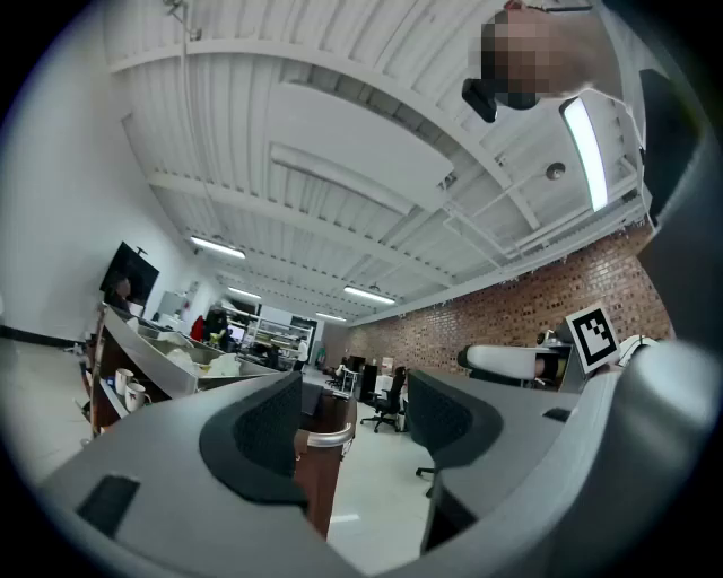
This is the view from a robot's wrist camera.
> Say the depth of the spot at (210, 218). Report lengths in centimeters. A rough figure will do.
Roughly 246 centimeters.
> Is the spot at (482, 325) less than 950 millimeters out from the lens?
No
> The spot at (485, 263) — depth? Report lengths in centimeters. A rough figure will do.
Approximately 264 centimeters.
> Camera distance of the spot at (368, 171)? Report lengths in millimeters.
The spot at (368, 171) sits about 1251 millimeters away.
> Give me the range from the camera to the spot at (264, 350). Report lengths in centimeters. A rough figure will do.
Roughly 268 centimeters from the viewpoint.
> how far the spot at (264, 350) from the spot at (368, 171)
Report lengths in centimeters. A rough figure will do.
Around 306 centimeters.
